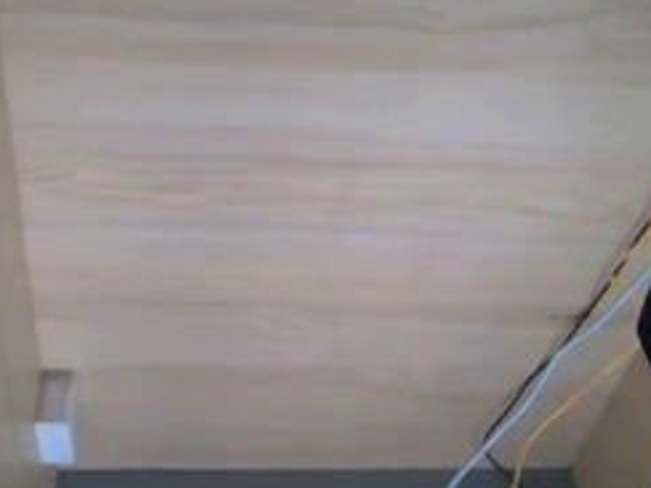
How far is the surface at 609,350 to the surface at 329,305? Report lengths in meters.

I'd say 0.350 m.

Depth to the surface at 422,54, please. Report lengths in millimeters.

The surface at 422,54 sits about 831 mm away.

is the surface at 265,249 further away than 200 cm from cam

No.

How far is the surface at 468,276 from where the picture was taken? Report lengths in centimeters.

That's 100.9 cm.

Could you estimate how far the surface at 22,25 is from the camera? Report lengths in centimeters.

74.9 cm.

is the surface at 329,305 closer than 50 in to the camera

Yes.

